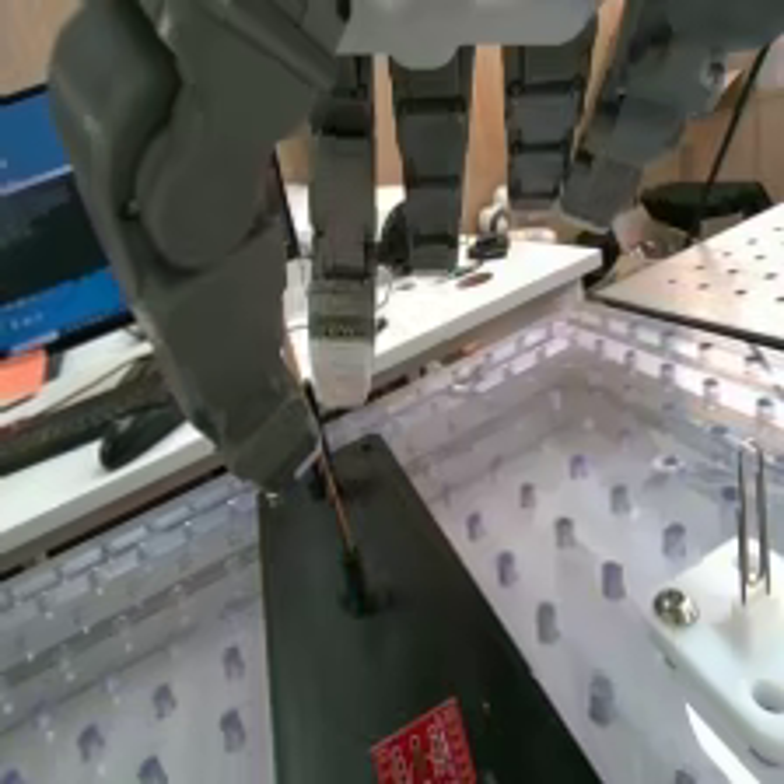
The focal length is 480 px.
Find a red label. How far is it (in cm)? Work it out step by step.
Pixel: (425, 750)
Edge pixels: (376, 742), (467, 742)
Size in pixels = 467 - 376 = 91 px
Actual size ≈ 1.9 cm
Distance = focal length · actual size / size in pixels = 480 · 1.9 / 91 = 10.0 cm
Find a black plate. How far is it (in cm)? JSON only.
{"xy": [418, 631], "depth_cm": 14.7}
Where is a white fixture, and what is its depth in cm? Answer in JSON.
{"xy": [747, 631], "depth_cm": 11.7}
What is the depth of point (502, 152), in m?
2.632
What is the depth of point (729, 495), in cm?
16.6
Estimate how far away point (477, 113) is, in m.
2.538
